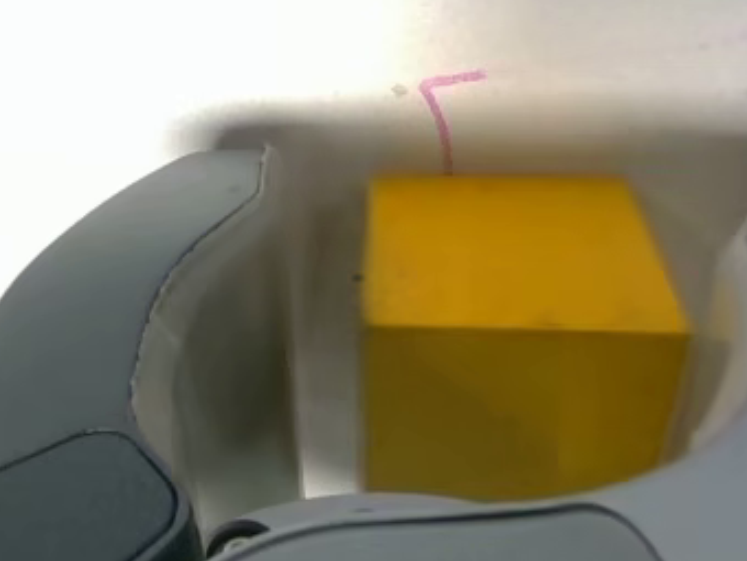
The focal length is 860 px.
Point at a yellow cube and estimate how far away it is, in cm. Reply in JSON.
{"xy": [523, 313], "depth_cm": 10.5}
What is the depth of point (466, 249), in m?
0.117
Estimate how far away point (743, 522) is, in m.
0.059
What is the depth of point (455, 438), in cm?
11.2
